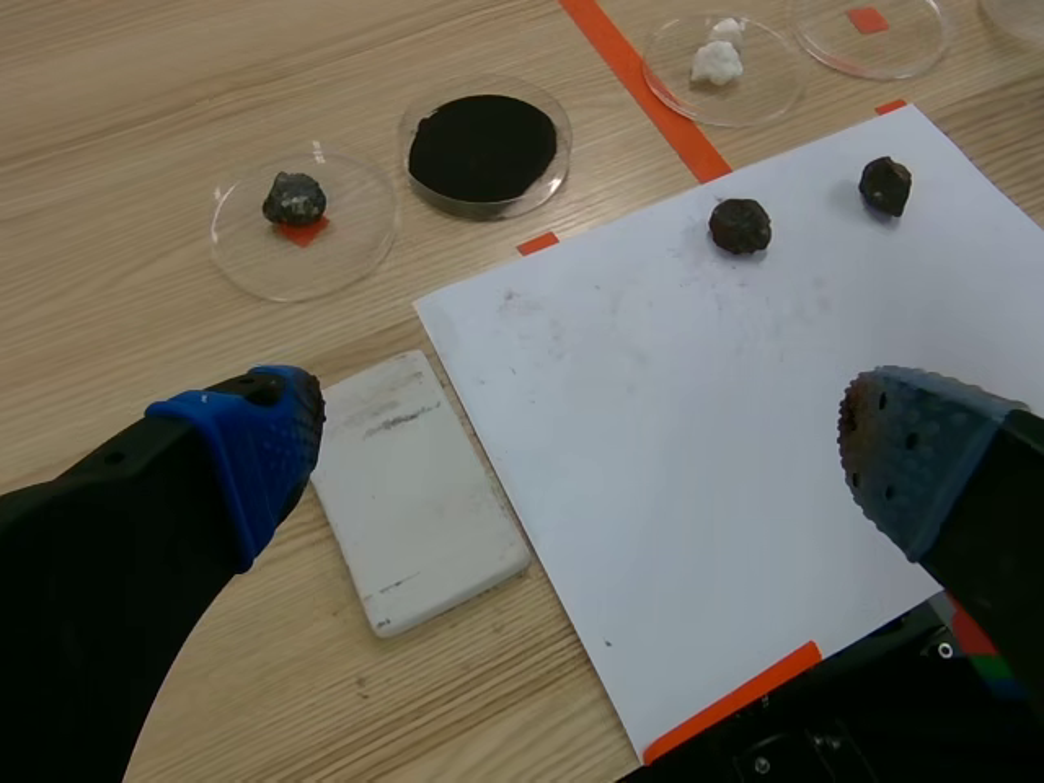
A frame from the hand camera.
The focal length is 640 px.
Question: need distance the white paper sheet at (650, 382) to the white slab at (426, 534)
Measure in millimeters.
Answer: Roughly 116 millimeters in a straight line.

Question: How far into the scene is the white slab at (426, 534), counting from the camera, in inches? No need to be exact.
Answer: Looks like 10 inches.

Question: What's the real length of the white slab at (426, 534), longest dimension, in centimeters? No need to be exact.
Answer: 10 centimeters, roughly.

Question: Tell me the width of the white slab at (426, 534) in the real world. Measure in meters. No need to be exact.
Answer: Close to 0.06 meters.

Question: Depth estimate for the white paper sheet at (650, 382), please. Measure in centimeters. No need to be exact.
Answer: 28 centimeters or so.

